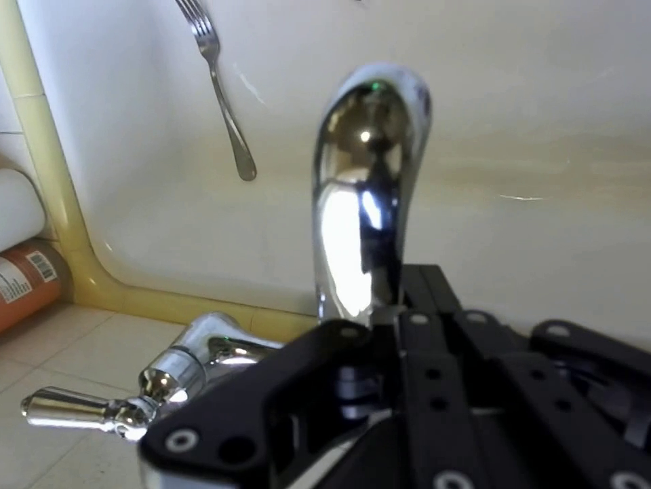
The spot at <200, 49> lies at a distance from the fork located at <224, 102> of about six centimetres.
The estimated depth of the fork located at <224, 102> from the camera is fifty-seven centimetres.
Of the spot at <413, 273> and the chrome side handle located at <70, 409>, the one nearer the lens is the spot at <413, 273>.
Along the camera's viewing axis, the spot at <346, 375> is twelve centimetres out.
Between the spot at <173, 440> and the spot at <519, 236>, the one that comes first in depth is the spot at <173, 440>.
The spot at <200, 49> is at a depth of fifty-four centimetres.
